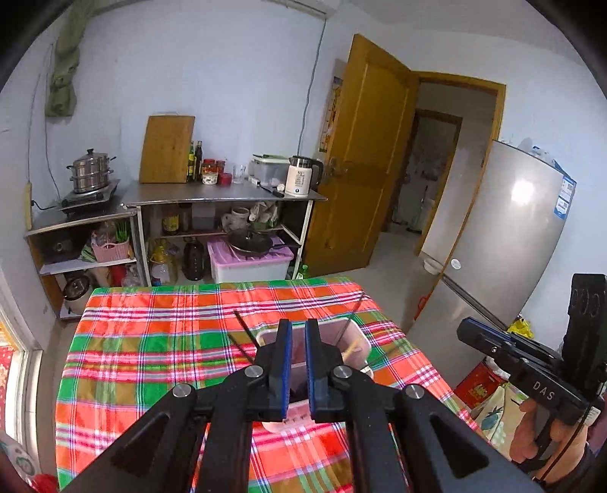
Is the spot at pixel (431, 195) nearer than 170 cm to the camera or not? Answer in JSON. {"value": false}
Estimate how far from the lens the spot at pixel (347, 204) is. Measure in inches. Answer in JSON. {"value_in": 68.4}
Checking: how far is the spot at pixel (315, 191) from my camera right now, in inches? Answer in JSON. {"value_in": 60.2}
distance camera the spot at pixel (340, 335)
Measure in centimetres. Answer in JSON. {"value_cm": 34.6}
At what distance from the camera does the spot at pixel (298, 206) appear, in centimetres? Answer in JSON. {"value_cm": 165.2}
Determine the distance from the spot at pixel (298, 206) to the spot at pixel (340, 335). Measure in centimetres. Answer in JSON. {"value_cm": 141.4}
